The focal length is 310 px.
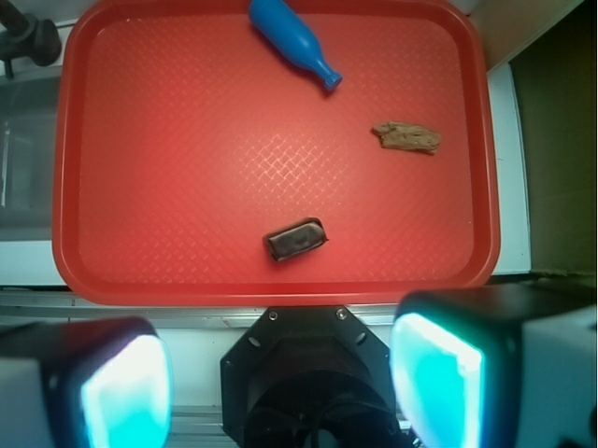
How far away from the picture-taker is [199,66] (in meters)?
0.30

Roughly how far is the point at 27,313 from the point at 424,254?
400 millimetres

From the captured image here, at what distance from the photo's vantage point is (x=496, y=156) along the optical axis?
311mm

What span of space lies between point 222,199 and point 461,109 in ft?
0.86

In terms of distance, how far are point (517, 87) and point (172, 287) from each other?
1.366ft

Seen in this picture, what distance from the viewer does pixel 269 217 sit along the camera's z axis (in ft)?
0.97

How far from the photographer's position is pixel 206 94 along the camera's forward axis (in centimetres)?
30.2

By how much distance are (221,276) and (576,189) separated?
1.102 ft

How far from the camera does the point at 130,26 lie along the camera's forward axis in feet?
1.00

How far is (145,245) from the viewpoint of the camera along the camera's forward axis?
29.3 centimetres

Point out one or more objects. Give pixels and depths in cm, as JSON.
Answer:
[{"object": "wood chip", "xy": [407, 138], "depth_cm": 29.2}]

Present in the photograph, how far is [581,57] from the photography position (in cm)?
22.5

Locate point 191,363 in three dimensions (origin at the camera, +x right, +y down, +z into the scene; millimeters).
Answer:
(-89, 129, 290)

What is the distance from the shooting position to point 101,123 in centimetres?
29.8

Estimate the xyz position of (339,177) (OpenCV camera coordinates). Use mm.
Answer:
(54, -50, 301)
